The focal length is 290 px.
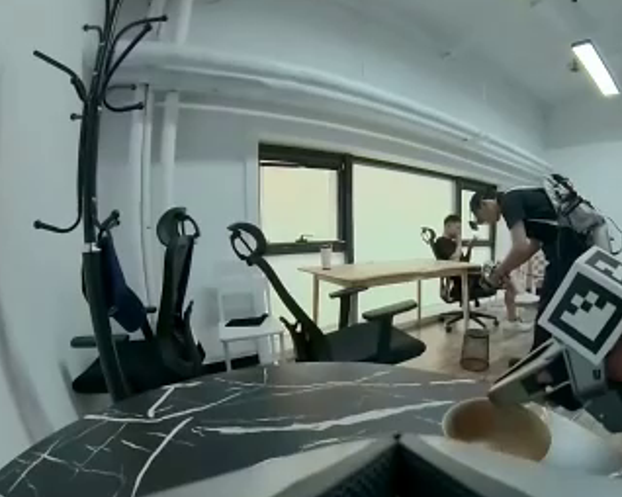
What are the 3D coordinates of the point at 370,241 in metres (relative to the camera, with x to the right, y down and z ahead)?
(0.605, -0.077, 3.002)

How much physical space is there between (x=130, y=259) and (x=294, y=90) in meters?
1.50

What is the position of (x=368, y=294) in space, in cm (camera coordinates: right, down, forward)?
(56.9, 46.0, 289.7)

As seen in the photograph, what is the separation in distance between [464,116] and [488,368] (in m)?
2.75

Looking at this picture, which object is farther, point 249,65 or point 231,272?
point 231,272

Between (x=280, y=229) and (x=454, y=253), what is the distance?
67.60 inches

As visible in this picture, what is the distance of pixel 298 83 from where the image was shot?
6.211ft

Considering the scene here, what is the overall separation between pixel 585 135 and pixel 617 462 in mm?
5003

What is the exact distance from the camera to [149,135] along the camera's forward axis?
1830mm

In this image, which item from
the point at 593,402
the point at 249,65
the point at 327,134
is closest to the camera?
the point at 593,402

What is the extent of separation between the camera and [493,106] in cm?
318.1

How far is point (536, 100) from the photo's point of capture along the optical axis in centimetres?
355.5

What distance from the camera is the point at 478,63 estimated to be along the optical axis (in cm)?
305.3

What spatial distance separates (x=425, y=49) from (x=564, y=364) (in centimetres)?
351.3

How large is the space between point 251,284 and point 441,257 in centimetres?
184.7

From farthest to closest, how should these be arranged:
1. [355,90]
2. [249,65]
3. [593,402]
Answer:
[355,90] > [249,65] > [593,402]

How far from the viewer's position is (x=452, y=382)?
1.435 ft

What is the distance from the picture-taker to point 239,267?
7.073ft

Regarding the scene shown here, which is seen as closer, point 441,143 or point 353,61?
point 353,61

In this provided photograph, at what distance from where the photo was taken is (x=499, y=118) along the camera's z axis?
3238 mm

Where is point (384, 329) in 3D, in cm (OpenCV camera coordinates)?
(29.9, 33.9, 117.2)

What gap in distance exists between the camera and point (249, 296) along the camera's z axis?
2176 millimetres

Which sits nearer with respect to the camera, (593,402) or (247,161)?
(593,402)
